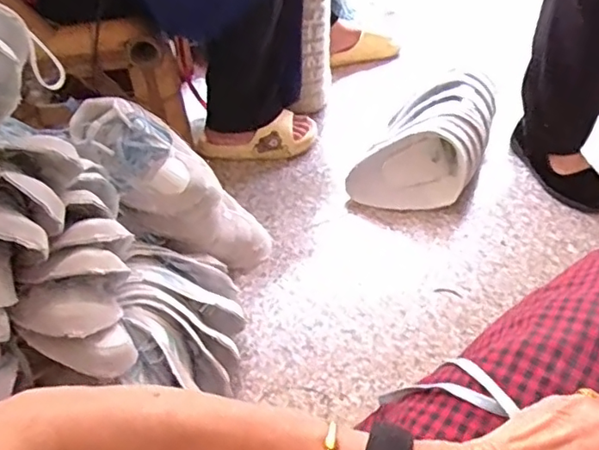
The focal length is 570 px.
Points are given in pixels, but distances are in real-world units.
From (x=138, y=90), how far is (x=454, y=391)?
0.835 m

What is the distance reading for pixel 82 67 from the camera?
3.198ft

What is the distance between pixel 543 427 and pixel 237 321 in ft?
2.027

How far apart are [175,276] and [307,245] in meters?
0.267

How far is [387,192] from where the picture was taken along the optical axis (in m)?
1.060

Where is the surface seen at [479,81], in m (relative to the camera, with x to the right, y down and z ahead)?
(0.365, -0.290, 1.151)

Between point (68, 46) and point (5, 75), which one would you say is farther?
point (68, 46)

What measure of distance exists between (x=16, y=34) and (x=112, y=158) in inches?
9.49

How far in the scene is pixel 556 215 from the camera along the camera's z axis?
1023mm

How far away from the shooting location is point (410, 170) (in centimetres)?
106.9

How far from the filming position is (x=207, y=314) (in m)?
0.822

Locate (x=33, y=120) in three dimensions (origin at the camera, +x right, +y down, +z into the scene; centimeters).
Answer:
(-48.7, -19.2, 104.3)

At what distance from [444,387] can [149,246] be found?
0.592m

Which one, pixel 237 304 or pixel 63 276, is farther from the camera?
pixel 237 304

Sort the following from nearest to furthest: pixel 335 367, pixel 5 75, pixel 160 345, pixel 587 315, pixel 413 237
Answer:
1. pixel 587 315
2. pixel 5 75
3. pixel 160 345
4. pixel 335 367
5. pixel 413 237

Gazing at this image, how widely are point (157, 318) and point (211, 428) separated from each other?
52.5 centimetres

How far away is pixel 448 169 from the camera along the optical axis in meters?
1.079

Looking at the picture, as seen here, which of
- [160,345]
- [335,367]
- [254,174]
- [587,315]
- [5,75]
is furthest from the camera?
[254,174]

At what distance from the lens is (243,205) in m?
1.084

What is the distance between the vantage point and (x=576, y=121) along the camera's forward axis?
101.9 cm

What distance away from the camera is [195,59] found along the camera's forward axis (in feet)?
4.739

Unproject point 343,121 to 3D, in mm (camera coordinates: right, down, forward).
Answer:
(106, -247, 1364)

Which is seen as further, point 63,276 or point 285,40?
point 285,40
